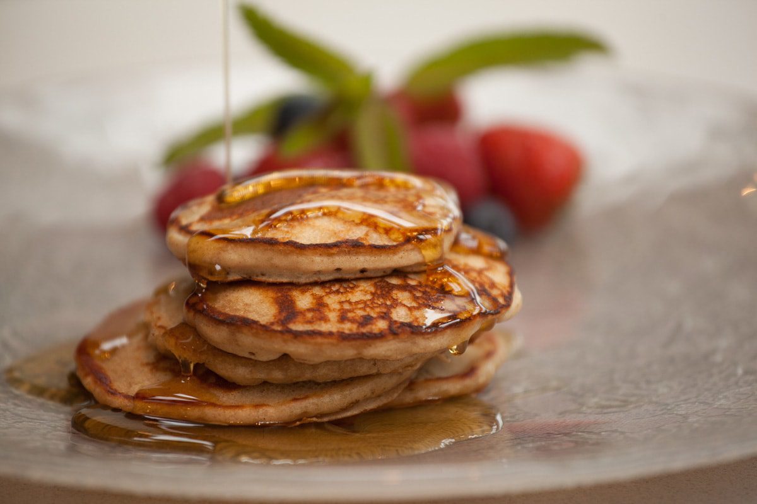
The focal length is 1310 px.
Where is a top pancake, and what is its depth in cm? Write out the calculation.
Pixel: (315, 226)
Edge pixels: (166, 237), (458, 217)
Size in the image = sqrt((458 - 166)^2 + (237 - 217)^2) = 293 px
True size ≈ 5.8 cm
Depth = focal length * true size / size in the image = 1310 * 5.8 / 293 = 25.9 cm
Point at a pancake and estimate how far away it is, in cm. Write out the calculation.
Pixel: (204, 390)
Edge pixels: (77, 363), (390, 399)
Size in the image = sqrt((390 - 77)^2 + (399 - 363)^2) = 315 px
True size ≈ 6.2 cm
Depth = focal length * true size / size in the image = 1310 * 6.2 / 315 = 25.8 cm
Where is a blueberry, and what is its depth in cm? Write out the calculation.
Pixel: (492, 218)
Edge pixels: (468, 205), (517, 232)
Size in the image = sqrt((517 - 468)^2 + (232 - 205)^2) = 56 px
True size ≈ 1.5 cm
Depth = focal length * true size / size in the image = 1310 * 1.5 / 56 = 35.1 cm
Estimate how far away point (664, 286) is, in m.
0.32
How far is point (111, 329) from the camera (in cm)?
28.1
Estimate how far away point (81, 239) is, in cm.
34.1
